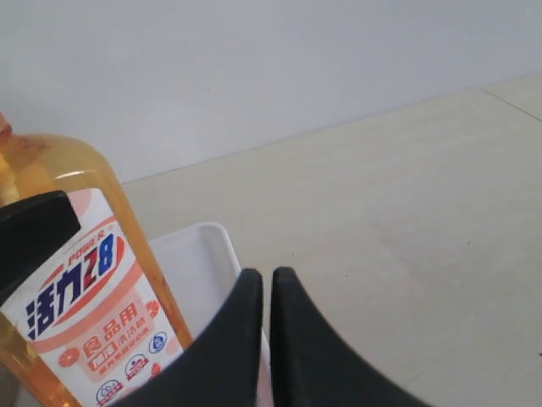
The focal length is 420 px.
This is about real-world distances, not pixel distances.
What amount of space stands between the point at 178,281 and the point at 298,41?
1.072 ft

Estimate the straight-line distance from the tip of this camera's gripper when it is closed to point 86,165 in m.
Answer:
0.121

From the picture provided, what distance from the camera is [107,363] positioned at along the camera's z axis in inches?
9.35

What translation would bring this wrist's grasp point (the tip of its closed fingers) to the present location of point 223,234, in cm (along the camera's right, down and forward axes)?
(-5.0, 2.1, 33.5)

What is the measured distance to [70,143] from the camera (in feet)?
0.657

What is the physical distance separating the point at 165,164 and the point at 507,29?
1.685ft

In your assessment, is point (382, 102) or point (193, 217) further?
point (382, 102)

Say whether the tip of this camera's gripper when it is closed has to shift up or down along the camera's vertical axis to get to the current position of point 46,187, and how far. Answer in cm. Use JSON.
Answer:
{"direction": "up", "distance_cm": 3.1}

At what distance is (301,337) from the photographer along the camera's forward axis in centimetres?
8.1

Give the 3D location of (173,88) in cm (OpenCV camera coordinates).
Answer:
(-12.5, -12.6, 54.0)

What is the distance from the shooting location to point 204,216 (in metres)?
0.505

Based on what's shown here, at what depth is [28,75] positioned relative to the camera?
0.500m

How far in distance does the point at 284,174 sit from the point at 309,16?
0.647 feet

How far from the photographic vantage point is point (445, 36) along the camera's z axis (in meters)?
0.568

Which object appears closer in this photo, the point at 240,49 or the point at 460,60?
the point at 240,49

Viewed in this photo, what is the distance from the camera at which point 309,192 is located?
19.57 inches

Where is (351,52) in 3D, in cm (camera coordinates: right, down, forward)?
(10.9, -17.7, 55.7)

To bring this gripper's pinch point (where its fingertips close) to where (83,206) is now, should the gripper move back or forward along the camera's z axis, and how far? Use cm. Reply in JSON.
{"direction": "forward", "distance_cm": 7.5}

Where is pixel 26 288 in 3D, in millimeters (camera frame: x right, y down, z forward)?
(-108, 46, 187)

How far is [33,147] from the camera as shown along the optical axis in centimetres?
19.1

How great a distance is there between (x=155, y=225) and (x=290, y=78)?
261mm

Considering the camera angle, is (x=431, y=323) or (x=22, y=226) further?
(x=431, y=323)

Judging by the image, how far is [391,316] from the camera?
0.331m

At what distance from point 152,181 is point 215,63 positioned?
7.78 inches

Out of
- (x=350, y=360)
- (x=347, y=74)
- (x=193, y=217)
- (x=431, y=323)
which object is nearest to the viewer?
(x=350, y=360)

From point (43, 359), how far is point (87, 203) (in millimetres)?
82

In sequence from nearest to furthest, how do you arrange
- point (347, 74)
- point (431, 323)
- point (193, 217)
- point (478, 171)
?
1. point (431, 323)
2. point (478, 171)
3. point (193, 217)
4. point (347, 74)
